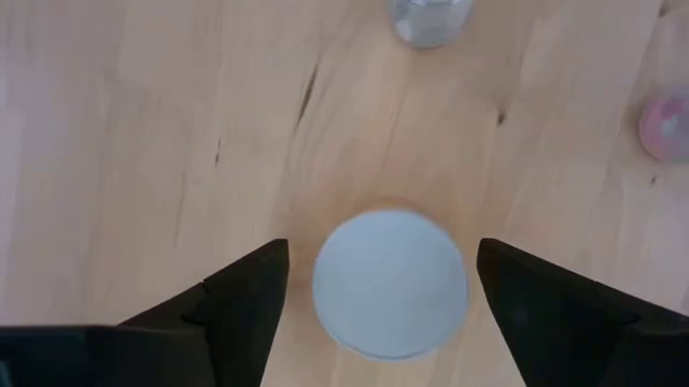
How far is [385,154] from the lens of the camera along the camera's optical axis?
15.9 cm

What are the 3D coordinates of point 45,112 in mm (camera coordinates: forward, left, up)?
(171, 150, 42)

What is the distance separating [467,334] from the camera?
162 mm

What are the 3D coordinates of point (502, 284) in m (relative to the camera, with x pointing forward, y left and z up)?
(0.089, -0.040, -0.022)

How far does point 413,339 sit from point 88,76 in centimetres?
18.9

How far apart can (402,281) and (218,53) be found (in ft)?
0.443

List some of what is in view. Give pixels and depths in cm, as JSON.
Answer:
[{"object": "white cap", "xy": [392, 282], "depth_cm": 9.8}]

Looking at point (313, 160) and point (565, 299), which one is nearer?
point (565, 299)

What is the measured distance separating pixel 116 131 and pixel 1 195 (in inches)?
2.80

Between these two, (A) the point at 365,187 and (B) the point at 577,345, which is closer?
(B) the point at 577,345

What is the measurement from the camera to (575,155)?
15.3cm

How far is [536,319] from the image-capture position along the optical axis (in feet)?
0.247

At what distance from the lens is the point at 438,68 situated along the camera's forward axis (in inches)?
6.08

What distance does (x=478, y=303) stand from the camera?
16.0 cm

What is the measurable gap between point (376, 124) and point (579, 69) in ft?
0.299

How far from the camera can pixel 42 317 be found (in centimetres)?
17.9

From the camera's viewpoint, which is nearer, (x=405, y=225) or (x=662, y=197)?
(x=405, y=225)

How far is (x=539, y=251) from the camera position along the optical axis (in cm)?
15.7
